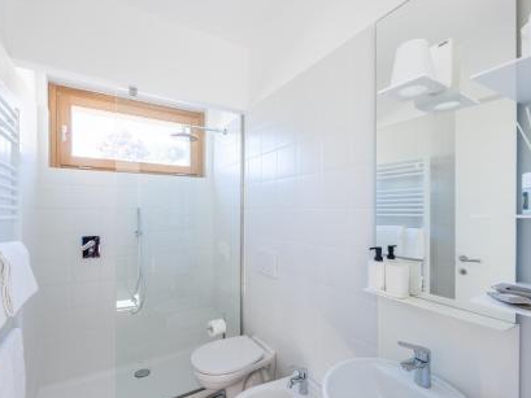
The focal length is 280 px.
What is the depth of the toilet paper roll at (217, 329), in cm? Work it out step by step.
Edge pixels: (206, 327), (226, 327)
Physical size: about 14.8 cm
Apparent size = 226 - 206 = 20 px
Depth = focal length * physical size / apparent size = 280 * 14.8 / 20 = 207.2 cm
